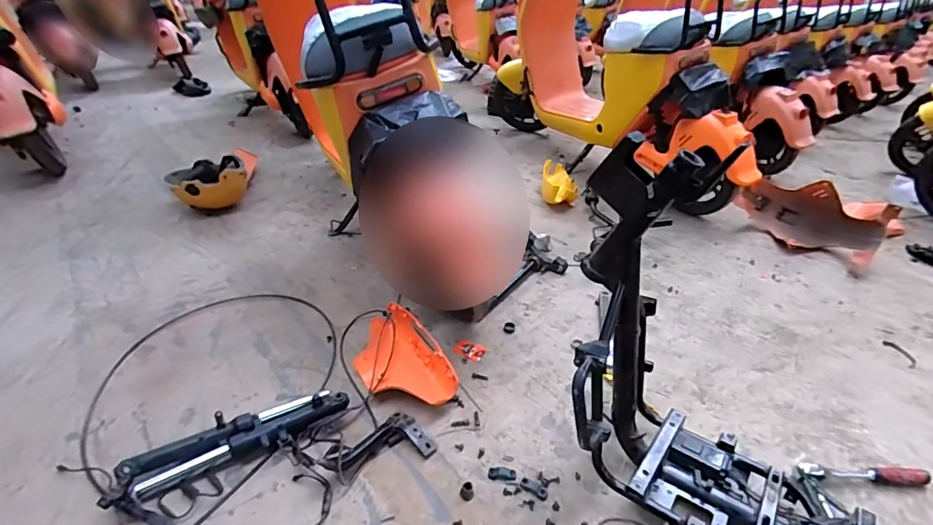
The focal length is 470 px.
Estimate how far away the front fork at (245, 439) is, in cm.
83.6
